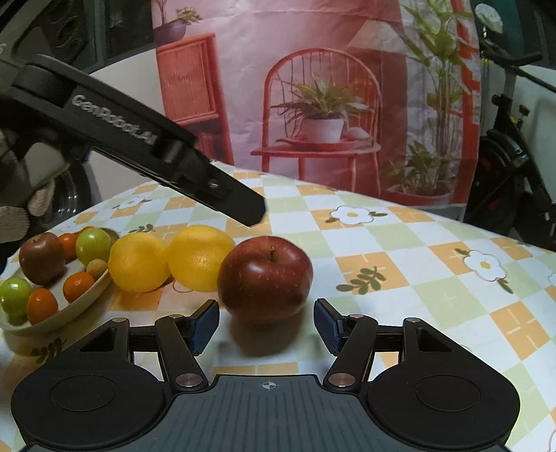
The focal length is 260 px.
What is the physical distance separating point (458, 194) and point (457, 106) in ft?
1.265

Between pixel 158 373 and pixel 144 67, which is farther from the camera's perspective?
pixel 144 67

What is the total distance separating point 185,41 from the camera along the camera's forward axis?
60.5 centimetres

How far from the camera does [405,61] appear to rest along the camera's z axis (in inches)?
24.91

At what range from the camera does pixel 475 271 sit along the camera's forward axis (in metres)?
0.194

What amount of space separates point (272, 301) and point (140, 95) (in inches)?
47.76

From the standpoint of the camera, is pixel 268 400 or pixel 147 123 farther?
pixel 147 123

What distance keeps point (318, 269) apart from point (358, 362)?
0.171m

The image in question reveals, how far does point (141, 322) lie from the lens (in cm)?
19.2

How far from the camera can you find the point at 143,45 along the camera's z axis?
0.897 m

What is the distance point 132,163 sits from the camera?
0.082 m

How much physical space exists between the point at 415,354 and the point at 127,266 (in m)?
0.208

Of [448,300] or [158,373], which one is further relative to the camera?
[448,300]

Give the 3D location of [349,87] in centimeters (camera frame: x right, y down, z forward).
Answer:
(27.1, -51.2, 70.4)

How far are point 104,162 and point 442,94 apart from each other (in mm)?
1550

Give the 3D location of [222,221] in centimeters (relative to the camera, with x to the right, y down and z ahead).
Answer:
(-5.7, -2.9, 33.2)

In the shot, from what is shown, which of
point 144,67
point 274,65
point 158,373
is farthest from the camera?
point 144,67

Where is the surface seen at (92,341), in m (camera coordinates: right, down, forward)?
(-0.057, 0.032, 0.066)

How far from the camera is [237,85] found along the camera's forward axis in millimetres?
702

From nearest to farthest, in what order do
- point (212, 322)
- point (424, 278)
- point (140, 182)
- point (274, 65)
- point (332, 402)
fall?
point (332, 402)
point (212, 322)
point (424, 278)
point (274, 65)
point (140, 182)

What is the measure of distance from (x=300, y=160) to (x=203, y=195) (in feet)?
2.577

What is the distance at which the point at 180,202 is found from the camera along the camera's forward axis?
15.93 inches

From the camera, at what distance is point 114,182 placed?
1.155 metres
